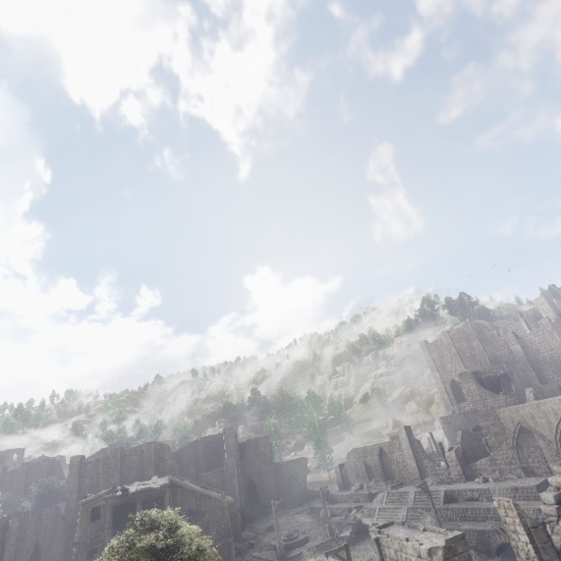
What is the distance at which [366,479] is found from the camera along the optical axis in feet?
144

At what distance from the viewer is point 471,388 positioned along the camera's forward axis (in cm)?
4354

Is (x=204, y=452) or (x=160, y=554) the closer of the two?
(x=160, y=554)

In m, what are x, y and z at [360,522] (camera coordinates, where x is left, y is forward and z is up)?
(-8.60, 33.98, -26.09)

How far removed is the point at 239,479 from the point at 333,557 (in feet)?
64.5

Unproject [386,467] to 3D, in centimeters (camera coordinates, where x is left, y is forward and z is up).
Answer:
(-1427, 4225, -2514)

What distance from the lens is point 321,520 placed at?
40.3 m

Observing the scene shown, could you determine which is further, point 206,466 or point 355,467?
point 206,466

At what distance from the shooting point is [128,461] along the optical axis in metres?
41.4

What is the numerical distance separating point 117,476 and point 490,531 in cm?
4064

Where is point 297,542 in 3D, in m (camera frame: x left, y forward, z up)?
(-1.79, 33.35, -27.71)

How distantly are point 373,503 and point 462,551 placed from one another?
26497 millimetres

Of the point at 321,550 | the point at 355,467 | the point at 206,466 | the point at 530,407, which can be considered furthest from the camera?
the point at 206,466

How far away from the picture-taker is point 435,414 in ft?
244

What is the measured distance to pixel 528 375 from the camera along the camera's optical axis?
150 feet

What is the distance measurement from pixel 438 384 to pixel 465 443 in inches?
835

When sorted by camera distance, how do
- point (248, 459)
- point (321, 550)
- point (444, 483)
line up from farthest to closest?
1. point (248, 459)
2. point (444, 483)
3. point (321, 550)

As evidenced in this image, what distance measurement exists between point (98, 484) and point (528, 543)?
44.9 m

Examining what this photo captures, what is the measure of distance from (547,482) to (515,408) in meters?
6.04

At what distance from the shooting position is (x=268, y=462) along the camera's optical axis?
2106 inches

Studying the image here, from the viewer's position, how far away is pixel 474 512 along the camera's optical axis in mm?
27638

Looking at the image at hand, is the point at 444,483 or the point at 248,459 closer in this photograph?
the point at 444,483

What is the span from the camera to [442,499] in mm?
31084
